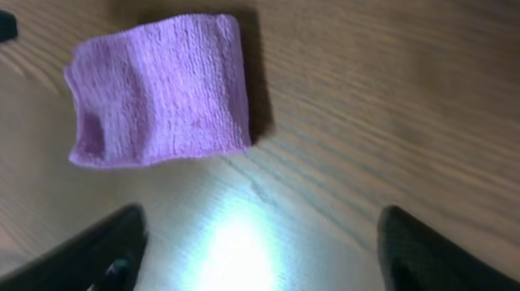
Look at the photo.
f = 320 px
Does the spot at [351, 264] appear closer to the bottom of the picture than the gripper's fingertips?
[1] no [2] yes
2
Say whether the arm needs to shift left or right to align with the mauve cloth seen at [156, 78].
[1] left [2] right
1
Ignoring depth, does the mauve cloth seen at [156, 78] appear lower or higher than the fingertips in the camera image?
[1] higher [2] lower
1
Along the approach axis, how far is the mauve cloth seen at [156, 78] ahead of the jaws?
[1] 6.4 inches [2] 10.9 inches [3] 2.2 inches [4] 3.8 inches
1
